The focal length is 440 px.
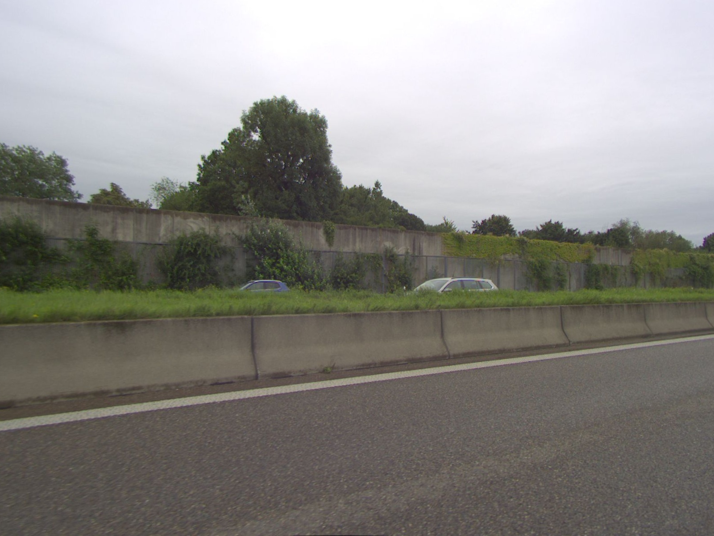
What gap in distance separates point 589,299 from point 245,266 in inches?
1010

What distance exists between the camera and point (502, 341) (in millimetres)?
8604

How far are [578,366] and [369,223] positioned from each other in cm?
3675

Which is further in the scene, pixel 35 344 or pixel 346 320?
pixel 346 320

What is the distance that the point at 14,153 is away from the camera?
58193 mm

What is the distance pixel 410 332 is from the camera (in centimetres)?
754

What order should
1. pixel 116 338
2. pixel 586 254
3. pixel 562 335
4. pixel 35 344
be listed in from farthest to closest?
pixel 586 254
pixel 562 335
pixel 116 338
pixel 35 344

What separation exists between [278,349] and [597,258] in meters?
61.2

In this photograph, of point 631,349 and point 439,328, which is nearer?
point 439,328

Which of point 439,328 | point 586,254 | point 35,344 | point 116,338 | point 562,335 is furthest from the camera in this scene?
point 586,254

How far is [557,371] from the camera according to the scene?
6586mm

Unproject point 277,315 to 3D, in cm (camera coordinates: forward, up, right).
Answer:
(631, -66, -115)

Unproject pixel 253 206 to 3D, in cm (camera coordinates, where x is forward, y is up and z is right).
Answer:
(3749, 508, -892)

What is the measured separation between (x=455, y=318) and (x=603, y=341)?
13.6ft

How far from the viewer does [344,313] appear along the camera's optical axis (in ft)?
22.6

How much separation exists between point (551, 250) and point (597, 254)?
9.77 metres

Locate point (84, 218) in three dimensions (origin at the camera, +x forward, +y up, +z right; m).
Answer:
(27.01, 3.01, -17.11)

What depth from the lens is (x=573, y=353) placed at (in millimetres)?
8262

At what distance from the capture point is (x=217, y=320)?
582 centimetres

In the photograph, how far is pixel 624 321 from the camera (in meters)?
11.2

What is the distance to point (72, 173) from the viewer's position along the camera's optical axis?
68.9 meters

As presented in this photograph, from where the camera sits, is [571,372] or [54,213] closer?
[571,372]

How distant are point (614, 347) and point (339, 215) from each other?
1485 inches
